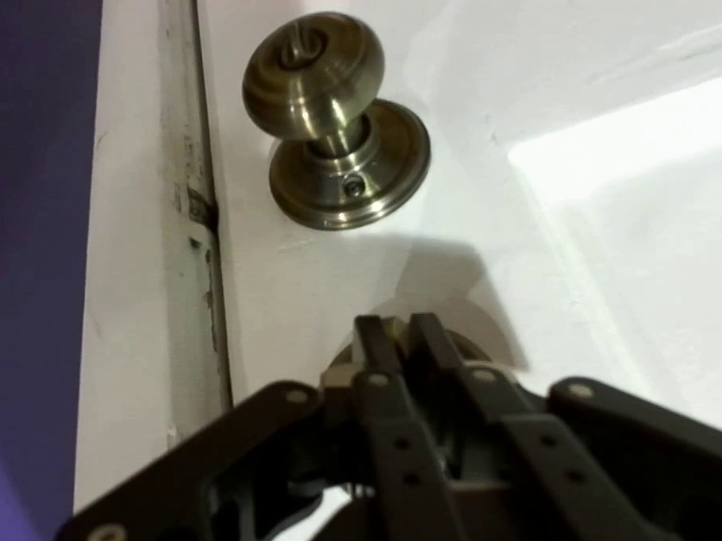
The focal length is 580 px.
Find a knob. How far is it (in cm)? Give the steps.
Location: (349, 165)
Opposite edges: (277, 28), (378, 218)
Apparent span = √((378 − 277)² + (218 − 28)²) = 215 px
Real span ≈ 7.8 cm
Depth = focal length × real span / apparent span = 580 × 7.8 / 215 = 21.0 cm
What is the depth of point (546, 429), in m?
0.10
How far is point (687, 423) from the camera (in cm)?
10.9
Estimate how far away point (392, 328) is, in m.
0.19
